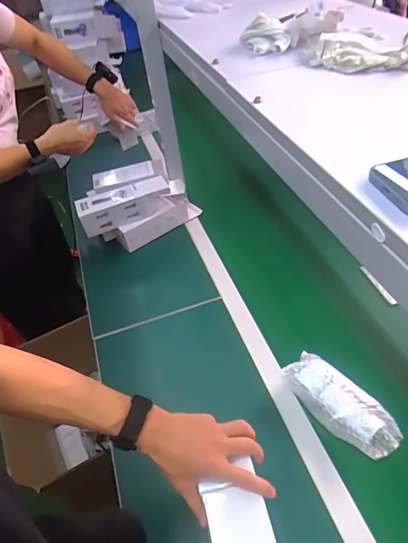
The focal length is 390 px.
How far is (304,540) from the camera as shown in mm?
660

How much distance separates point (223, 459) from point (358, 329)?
0.58m

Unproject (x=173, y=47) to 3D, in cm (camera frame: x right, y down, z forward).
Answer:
(-6.2, -45.8, 80.7)

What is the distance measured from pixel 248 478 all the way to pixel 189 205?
2.619 feet

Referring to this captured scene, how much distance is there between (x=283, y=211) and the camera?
1.09m

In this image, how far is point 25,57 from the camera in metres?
2.21

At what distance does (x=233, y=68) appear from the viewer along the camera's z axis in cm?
63.2

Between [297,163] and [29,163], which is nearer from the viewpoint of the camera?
[297,163]

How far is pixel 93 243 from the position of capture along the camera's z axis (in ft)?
3.50

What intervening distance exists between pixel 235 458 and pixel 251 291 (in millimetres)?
813

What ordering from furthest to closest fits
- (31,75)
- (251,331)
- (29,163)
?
1. (31,75)
2. (29,163)
3. (251,331)

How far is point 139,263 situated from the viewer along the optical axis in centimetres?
102.0

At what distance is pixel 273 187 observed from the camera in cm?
110.8

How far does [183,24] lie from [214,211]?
72.0cm

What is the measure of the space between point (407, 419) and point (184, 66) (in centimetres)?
80.0

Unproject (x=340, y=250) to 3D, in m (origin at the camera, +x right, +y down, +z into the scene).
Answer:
(0.325, -0.050, 0.940)

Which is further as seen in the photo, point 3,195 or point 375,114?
point 3,195

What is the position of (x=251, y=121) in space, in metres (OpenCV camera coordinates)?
(0.062, -0.196, 0.514)

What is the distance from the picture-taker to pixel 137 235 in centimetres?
102.1

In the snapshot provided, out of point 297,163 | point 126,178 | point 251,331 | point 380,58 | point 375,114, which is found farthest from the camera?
point 126,178

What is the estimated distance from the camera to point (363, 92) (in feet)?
2.02

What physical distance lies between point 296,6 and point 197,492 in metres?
1.11

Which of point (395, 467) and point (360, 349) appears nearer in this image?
point (395, 467)
